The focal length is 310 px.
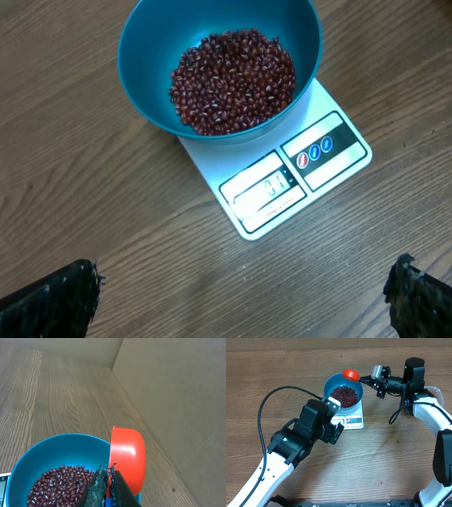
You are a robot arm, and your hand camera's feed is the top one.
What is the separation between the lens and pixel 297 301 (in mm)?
279

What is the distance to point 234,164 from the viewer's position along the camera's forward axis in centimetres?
30.3

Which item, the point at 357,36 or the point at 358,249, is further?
the point at 357,36

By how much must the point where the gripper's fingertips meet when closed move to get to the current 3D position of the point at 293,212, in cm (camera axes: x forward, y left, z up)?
(19.2, -5.9, -0.8)

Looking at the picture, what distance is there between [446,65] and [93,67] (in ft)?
1.36

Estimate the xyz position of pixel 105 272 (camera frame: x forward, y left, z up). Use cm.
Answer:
(31.8, 12.2, -10.6)

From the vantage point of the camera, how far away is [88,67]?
0.39 meters

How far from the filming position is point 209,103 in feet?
0.96

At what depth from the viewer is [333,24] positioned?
351 mm

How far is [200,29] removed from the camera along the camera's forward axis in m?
0.32

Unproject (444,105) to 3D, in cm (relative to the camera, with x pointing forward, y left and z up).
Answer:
(30.3, -22.9, 6.7)

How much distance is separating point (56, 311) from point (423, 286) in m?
0.10

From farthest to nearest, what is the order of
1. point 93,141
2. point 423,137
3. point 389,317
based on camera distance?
point 93,141
point 423,137
point 389,317

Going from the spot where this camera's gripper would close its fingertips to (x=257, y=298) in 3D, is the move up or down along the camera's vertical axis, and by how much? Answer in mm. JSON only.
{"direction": "down", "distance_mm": 88}

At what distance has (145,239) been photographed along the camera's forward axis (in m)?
0.32

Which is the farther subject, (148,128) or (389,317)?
(148,128)

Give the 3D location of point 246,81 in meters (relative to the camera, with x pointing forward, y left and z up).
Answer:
(0.286, -0.020, 0.083)

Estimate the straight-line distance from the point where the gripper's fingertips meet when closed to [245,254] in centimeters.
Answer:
21.1

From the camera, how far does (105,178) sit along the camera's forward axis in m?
0.35

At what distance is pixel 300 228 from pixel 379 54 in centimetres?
21.4

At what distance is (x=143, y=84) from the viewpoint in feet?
0.92

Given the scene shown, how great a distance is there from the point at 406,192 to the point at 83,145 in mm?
353

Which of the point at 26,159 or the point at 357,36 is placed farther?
the point at 26,159

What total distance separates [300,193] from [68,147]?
0.27 meters

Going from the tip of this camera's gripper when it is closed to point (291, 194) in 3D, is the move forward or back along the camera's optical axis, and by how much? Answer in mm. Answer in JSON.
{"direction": "forward", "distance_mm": 196}

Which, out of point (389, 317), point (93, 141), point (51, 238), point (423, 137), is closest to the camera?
point (389, 317)

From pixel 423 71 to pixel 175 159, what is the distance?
286mm
